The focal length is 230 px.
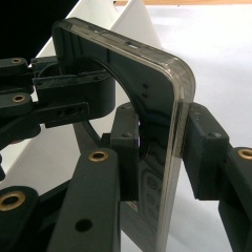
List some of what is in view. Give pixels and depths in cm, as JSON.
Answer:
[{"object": "case", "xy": [131, 68], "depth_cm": 8.9}]

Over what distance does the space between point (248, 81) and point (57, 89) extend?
215 mm

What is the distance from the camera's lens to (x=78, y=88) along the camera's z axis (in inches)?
3.97

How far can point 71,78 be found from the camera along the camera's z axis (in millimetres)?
105

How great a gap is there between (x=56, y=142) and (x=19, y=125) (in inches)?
5.48

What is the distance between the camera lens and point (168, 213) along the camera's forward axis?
0.118 m

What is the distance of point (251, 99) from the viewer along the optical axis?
0.226m

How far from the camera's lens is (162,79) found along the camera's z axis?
0.255 ft

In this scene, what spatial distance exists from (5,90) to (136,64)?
0.091 m

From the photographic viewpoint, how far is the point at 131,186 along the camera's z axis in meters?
0.076

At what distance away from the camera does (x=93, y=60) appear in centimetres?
10.8

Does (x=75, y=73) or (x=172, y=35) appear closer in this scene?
(x=75, y=73)

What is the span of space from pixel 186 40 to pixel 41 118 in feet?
0.896

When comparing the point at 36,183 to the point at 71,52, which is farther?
the point at 36,183

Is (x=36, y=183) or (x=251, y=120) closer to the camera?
(x=251, y=120)

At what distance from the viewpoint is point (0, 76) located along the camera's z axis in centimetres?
13.4

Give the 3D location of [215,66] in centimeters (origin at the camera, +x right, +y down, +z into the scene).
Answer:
(10.9, -7.2, 26.8)

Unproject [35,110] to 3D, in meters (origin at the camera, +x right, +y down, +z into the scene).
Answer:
(-0.038, -0.006, 0.099)
